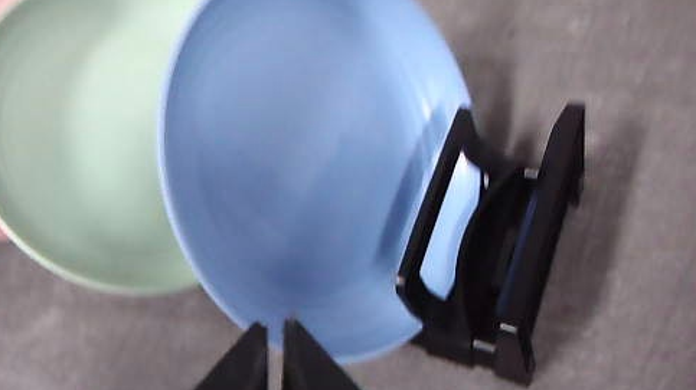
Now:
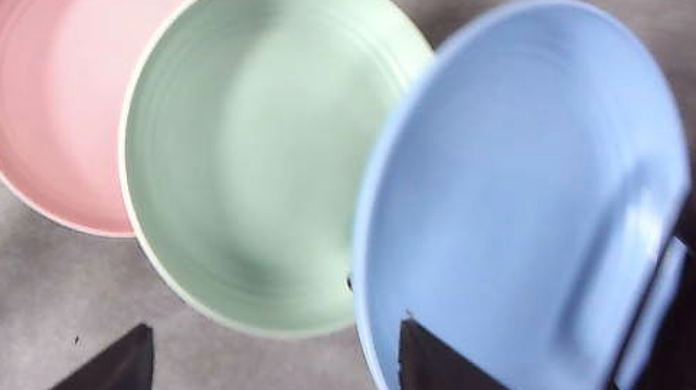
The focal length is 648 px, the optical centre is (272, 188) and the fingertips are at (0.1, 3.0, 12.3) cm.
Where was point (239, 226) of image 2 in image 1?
[96, 210]
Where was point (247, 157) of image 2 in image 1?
[97, 146]
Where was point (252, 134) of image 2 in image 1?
[100, 127]
